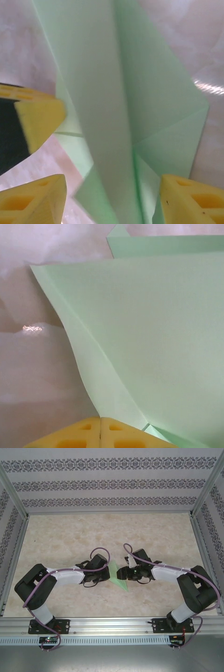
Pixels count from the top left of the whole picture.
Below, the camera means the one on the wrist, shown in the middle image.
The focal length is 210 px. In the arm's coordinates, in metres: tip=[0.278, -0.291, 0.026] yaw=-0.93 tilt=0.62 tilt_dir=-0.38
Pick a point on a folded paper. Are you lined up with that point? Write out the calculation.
Folded paper: pixel (171, 340)
Spot straight below the gripper: (87, 416)
Error right in the image: about 0.038 m
Error up in the image: about 0.039 m
Image right, in the arm's axes = (cos(yaw), sin(yaw)) = (cos(-0.93), sin(-0.93)) = (0.598, -0.802)
Image up, in the arm's axes = (-sin(yaw), cos(yaw)) = (0.802, 0.598)
Move = error right * image right + error up * image up = 0.038 * (0.598, -0.802) + 0.039 * (0.802, 0.598) = (0.054, -0.007) m
New position = tip + move = (0.278, -0.291) + (0.054, -0.007) = (0.332, -0.298) m
Distance to move = sqrt(0.054^2 + (-0.007)^2) = 0.054 m
Lined up (within 0.02 m)? 0.054 >= 0.02, so no
